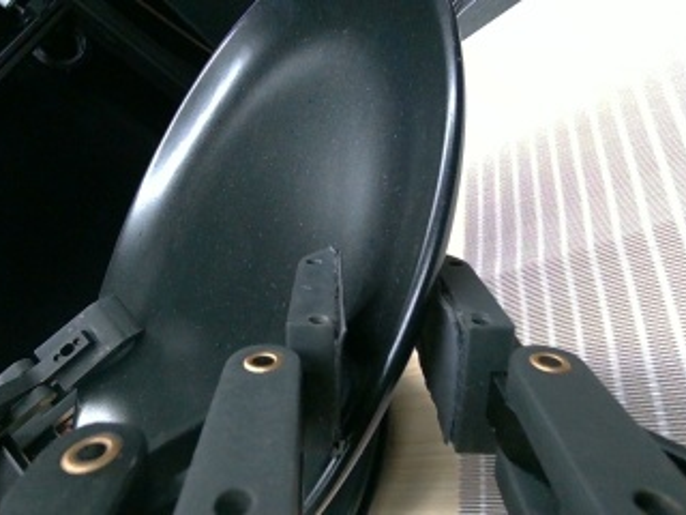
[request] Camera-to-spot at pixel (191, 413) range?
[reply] 17.5cm
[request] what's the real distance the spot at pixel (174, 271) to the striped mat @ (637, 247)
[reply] 22.1cm
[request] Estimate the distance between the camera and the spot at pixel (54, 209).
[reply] 129.6cm
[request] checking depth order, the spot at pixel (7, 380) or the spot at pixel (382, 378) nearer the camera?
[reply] the spot at pixel (382, 378)
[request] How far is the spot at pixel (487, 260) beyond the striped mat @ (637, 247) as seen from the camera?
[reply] 6.2cm
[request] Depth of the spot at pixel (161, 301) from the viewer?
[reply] 22.1cm
